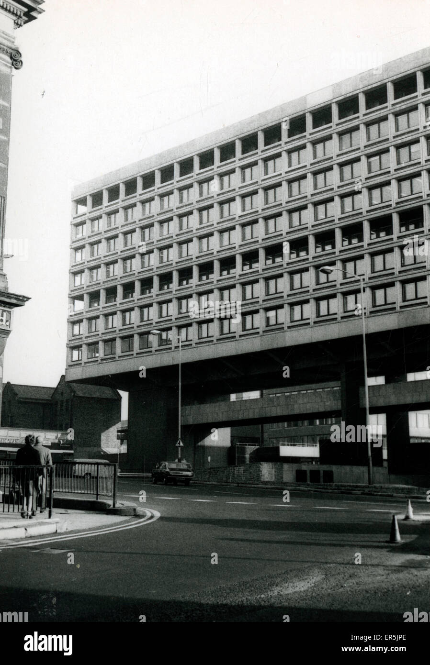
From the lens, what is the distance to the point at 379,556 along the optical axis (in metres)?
9.25

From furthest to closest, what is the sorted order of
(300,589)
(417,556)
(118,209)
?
(118,209) → (417,556) → (300,589)

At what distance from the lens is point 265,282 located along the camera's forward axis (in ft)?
183

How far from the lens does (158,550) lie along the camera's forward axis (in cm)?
975

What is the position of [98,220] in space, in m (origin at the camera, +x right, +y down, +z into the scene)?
(-11.68, -11.25, 69.88)

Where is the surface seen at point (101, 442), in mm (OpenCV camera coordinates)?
(-12579, 12209, 77125)

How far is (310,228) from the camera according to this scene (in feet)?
172

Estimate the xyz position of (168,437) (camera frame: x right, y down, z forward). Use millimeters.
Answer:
(-4299, 9779, 64875)

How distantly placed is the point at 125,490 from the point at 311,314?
89.3 feet

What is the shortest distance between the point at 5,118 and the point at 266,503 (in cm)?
1375

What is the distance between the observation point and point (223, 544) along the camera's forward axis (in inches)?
412

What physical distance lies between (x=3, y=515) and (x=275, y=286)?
42674 millimetres

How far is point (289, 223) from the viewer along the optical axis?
5425 cm

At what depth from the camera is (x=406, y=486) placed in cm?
3312

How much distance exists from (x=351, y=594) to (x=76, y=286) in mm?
66561

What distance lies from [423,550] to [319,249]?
4379 centimetres

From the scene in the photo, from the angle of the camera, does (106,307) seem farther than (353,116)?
Yes

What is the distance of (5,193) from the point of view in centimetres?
2012

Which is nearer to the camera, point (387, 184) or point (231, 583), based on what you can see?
point (231, 583)

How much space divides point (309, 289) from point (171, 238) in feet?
54.6

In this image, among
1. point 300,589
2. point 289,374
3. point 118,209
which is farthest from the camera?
point 118,209

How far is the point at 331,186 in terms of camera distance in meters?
51.9

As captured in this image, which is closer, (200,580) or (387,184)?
(200,580)
